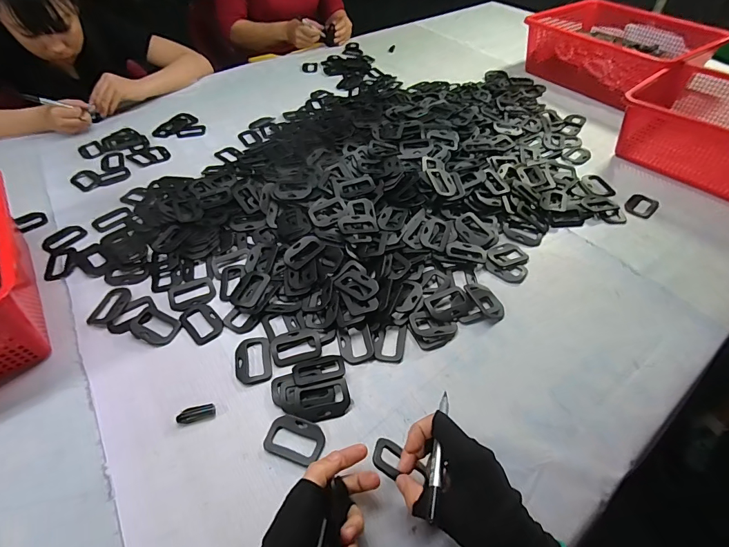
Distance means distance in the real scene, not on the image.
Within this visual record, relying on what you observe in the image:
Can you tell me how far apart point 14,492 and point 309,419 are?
0.29 m

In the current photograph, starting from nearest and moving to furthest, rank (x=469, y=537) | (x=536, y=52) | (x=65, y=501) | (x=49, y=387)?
(x=469, y=537), (x=65, y=501), (x=49, y=387), (x=536, y=52)

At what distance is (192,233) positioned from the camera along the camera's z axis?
61.0cm

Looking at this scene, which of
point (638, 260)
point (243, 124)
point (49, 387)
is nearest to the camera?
point (49, 387)

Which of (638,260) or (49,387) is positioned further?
(638,260)

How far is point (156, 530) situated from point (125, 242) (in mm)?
426

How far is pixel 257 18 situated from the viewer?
1269 millimetres

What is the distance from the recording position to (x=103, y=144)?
0.82 meters

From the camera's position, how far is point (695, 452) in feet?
3.61

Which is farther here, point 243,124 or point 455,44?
point 455,44

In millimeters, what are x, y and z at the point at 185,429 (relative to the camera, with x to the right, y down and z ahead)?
(-193, 169, 416)

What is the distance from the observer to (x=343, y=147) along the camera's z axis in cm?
72.4

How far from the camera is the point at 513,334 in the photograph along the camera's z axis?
1.634 ft

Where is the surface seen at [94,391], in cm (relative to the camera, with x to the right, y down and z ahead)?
(-31.4, 13.7, 44.7)

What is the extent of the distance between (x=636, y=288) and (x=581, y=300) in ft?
0.29

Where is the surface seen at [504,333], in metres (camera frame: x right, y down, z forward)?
(0.181, 0.077, 0.499)

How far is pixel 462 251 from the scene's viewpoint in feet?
1.92

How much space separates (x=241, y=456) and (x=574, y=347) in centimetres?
41.2

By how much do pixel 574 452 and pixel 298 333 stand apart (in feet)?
1.11

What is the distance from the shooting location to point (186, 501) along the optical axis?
36.8 centimetres

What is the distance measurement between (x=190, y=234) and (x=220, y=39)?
1.21 meters

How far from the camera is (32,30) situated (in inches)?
34.40

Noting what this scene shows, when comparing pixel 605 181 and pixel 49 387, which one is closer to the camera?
pixel 49 387
